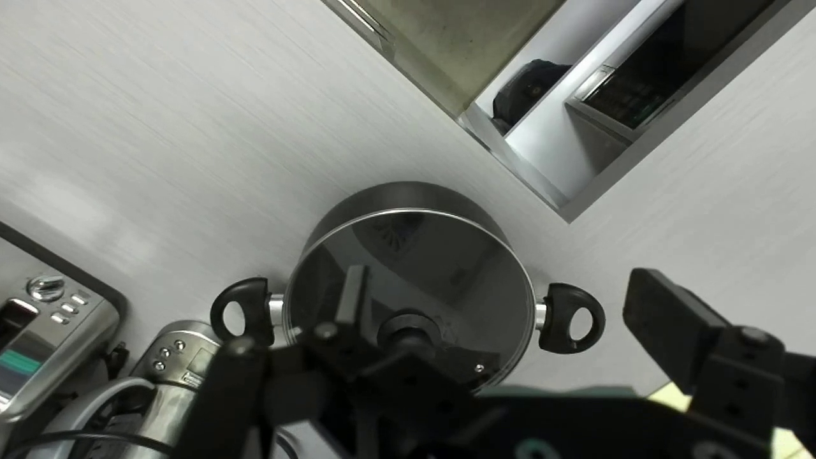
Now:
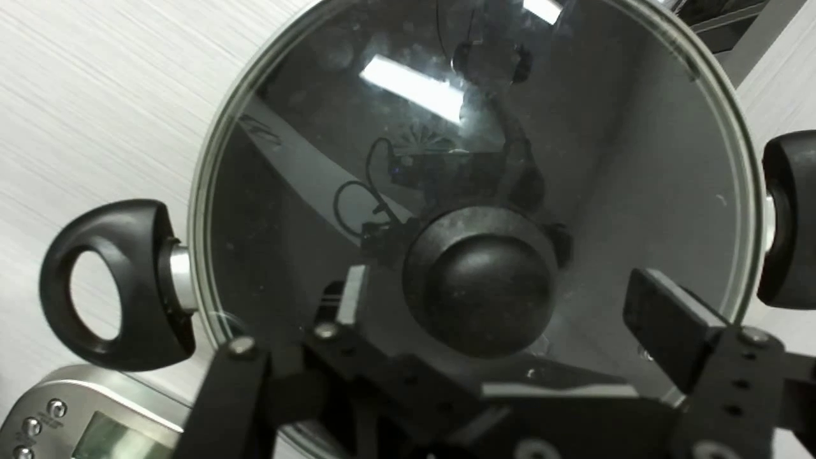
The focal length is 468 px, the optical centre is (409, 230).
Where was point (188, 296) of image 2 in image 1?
[277, 319]
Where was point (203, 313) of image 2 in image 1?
[285, 330]
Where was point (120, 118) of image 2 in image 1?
[226, 199]
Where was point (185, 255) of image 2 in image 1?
[280, 301]
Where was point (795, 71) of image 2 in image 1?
[605, 217]
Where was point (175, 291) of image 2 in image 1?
[270, 317]
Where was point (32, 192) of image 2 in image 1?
[169, 231]
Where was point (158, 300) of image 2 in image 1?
[263, 321]
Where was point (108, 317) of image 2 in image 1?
[207, 298]
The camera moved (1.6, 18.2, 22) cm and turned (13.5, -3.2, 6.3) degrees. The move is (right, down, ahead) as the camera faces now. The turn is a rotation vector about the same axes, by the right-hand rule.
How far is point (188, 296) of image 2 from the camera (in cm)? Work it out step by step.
Same point in image 1: (277, 319)
Lens distortion: small
Without the rotation = (277, 319) rotated by (-13.5, 3.2, -6.3) degrees = (313, 453)
Parallax in y = 453 - 296 = 157 px
Pixels from centre = 453 - 230 = 223 px
Depth = (focal length * move down - pixels from centre * move ahead) / parallax = (468 * 18.2 - 223 * 22) / 157 = (8517.6 - 4906) / 157 = 3611.6 / 157 = 23.0 cm
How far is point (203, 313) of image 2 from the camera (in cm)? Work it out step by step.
Same point in image 1: (285, 330)
Lens distortion: small
Without the rotation = (285, 330) rotated by (-13.5, 3.2, -6.3) degrees = (322, 464)
Parallax in y = 464 - 313 = 151 px
Pixels from centre = 464 - 230 = 234 px
Depth = (focal length * move down - pixels from centre * move ahead) / parallax = (468 * 18.2 - 234 * 22) / 151 = (8517.6 - 5148) / 151 = 3369.6 / 151 = 22.3 cm
